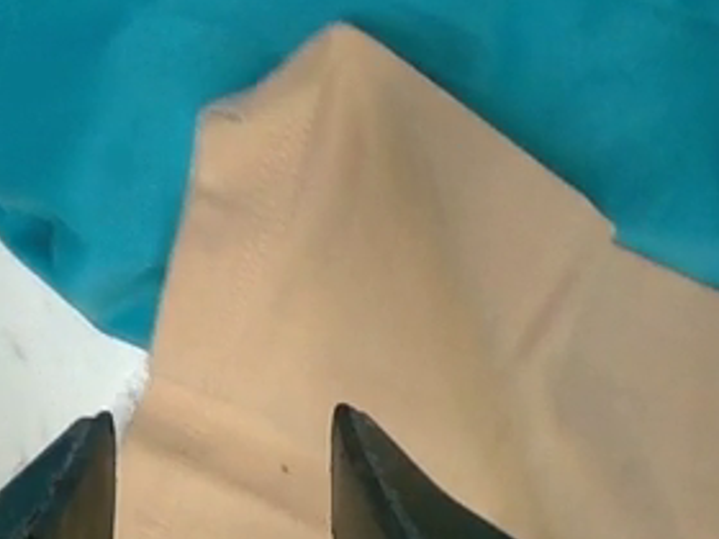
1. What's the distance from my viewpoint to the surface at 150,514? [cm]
Approximately 29.6cm
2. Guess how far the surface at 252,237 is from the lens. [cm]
Approximately 22.6cm
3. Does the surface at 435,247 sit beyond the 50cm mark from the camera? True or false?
False
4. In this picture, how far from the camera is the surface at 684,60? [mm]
Approximately 210mm
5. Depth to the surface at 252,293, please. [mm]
Approximately 232mm
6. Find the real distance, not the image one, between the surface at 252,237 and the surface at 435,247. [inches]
Approximately 1.6in
